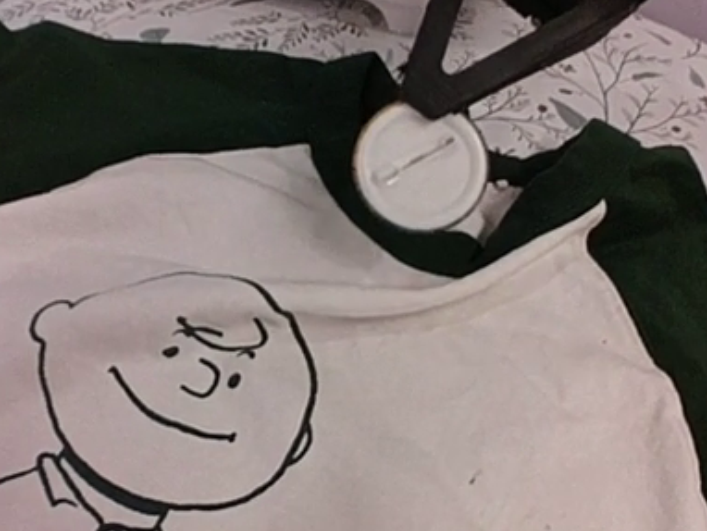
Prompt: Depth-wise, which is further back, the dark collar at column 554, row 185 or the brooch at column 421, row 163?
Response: dark collar

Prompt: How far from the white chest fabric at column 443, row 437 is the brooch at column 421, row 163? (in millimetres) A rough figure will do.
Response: 86

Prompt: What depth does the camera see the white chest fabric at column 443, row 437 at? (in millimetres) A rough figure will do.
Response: 188

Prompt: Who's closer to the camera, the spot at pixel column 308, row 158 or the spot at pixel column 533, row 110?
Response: spot at pixel column 308, row 158

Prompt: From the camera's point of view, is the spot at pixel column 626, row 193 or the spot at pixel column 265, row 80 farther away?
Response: spot at pixel column 265, row 80

